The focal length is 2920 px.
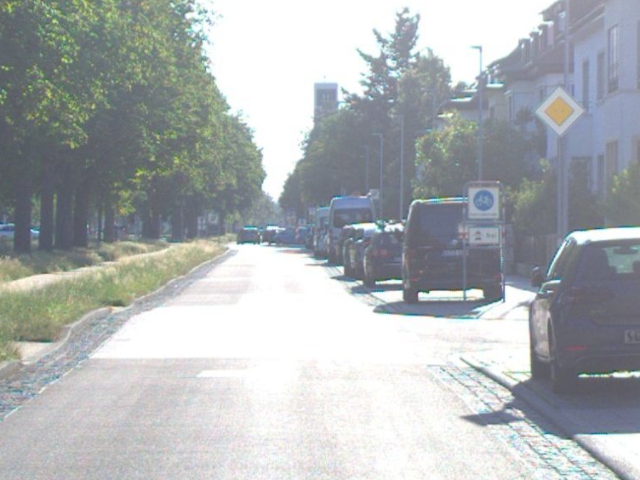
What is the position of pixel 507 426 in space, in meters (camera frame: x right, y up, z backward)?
(1.43, -1.41, -22.22)

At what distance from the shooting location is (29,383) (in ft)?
89.5

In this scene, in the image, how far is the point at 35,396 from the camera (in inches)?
1019

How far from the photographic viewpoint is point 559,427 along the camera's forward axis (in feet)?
74.1

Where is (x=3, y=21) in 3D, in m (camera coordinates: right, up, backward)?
(-6.18, 4.24, -57.04)

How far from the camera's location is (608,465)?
1929 cm

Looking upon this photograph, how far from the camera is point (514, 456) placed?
64.7ft

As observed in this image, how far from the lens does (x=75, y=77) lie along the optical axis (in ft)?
229

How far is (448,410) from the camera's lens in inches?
945

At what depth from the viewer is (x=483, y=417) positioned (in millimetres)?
23431

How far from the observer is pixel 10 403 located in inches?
976

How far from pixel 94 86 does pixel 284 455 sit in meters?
49.6

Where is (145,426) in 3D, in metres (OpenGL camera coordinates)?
(-1.29, -1.37, -21.51)
